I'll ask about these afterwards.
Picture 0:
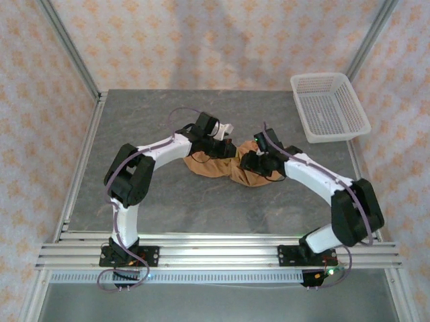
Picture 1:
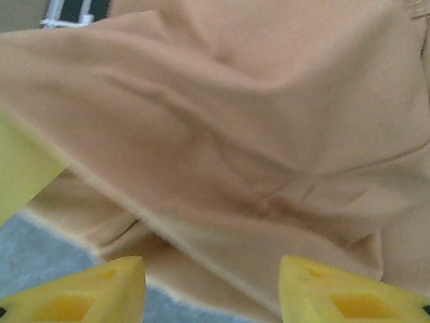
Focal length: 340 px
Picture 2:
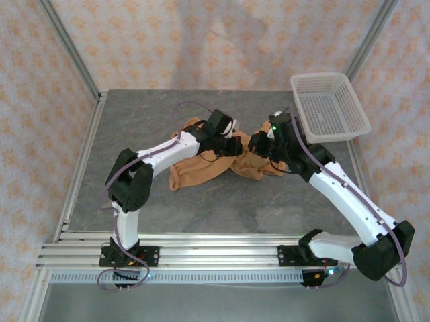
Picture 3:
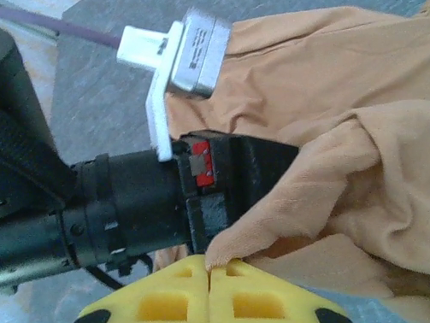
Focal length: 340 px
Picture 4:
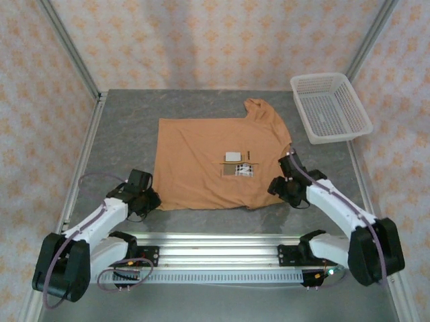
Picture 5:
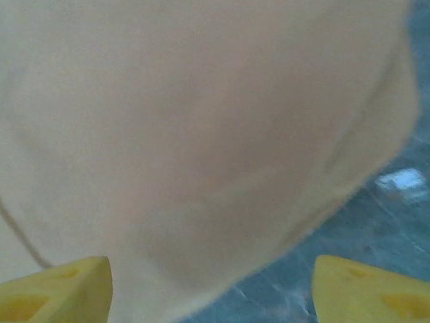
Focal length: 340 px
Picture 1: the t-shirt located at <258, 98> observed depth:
11 cm
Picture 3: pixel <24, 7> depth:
73 cm
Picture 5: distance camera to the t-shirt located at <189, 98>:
12 cm
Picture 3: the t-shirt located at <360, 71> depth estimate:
32 cm
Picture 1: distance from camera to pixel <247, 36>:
11 cm
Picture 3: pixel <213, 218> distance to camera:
16 cm
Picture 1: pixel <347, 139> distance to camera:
12 cm
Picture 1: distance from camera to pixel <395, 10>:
10 cm
